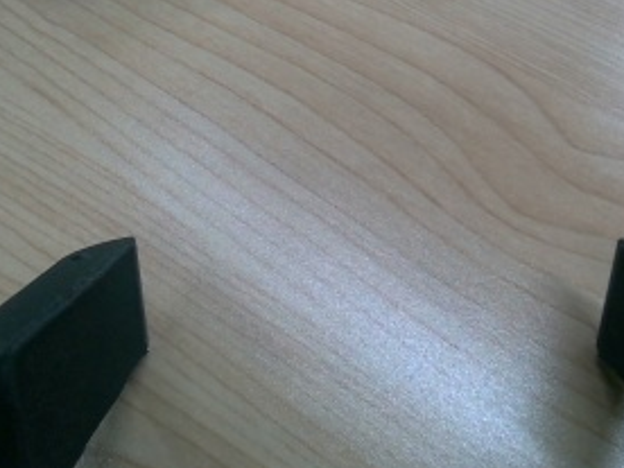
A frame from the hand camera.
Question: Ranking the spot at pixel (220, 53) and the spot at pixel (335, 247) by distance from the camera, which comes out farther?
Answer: The spot at pixel (220, 53)

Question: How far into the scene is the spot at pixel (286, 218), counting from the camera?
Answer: 112 millimetres

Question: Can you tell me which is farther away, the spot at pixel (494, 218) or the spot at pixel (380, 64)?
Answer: The spot at pixel (380, 64)

